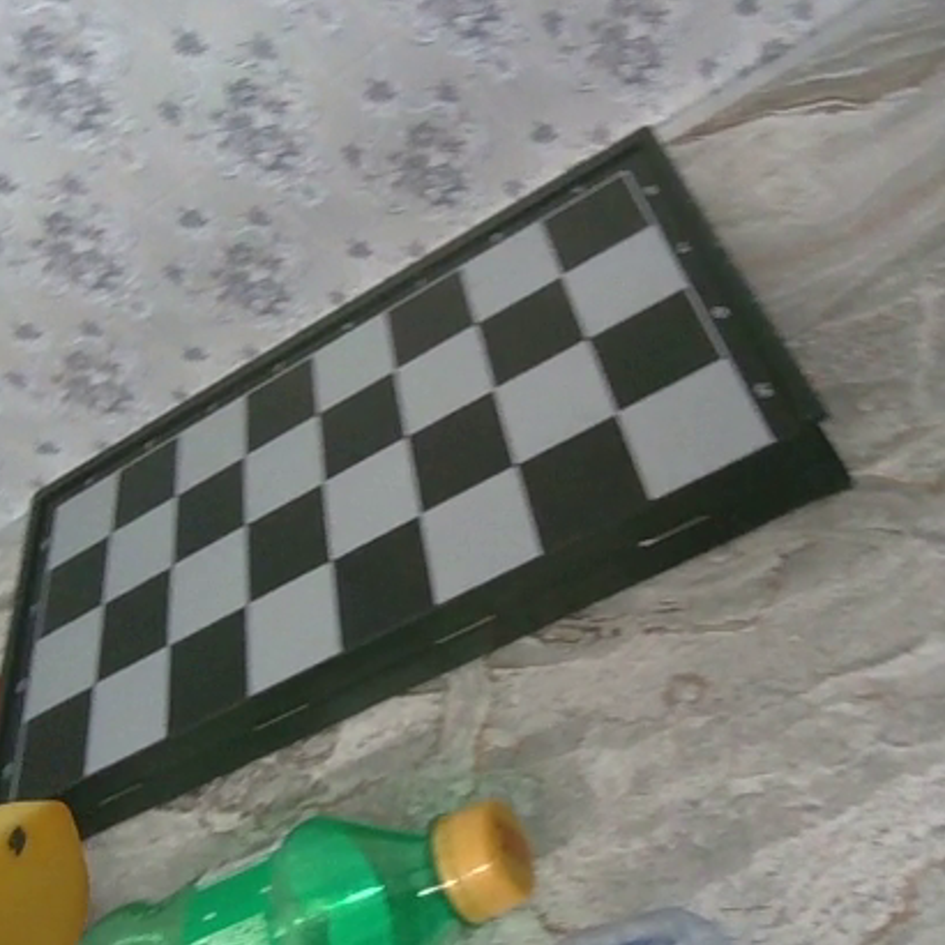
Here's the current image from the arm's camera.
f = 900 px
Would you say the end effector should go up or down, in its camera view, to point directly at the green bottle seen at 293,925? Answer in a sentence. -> Nudge it down.
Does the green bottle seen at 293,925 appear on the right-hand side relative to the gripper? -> no
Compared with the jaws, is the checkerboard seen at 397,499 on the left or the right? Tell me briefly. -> Left, judging by the image.
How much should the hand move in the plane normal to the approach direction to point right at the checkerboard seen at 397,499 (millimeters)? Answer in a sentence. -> You'd move 44 mm left and 71 mm down.
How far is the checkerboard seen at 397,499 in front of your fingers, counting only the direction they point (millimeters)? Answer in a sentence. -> I'd say 235 mm.
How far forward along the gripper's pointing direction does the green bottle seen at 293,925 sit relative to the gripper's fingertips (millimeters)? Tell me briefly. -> 101 mm along the approach axis.
